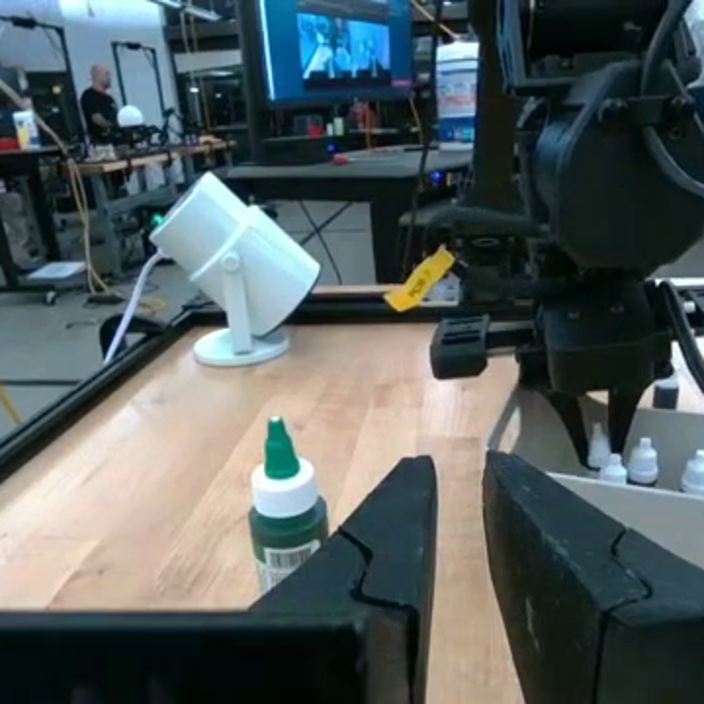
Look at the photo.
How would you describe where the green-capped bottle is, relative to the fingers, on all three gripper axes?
0.053 m to the left, 0.093 m down and 0.127 m forward.
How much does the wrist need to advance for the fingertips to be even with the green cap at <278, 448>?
0.134 m ahead.
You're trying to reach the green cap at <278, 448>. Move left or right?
Pretty sure it's left.
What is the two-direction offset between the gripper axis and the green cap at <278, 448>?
Go 0.058 m to the left and 0.068 m down.
